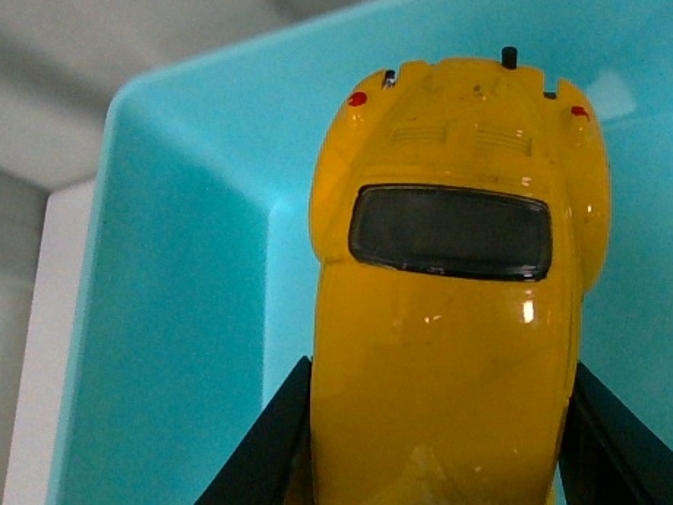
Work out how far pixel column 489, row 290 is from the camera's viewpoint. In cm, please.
7.3
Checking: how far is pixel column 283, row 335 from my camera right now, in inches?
10.8
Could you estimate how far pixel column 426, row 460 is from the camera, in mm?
75
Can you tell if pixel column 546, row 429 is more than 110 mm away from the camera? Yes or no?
No.
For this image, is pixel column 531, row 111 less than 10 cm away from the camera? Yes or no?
Yes.
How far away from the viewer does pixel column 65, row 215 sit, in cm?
37.6
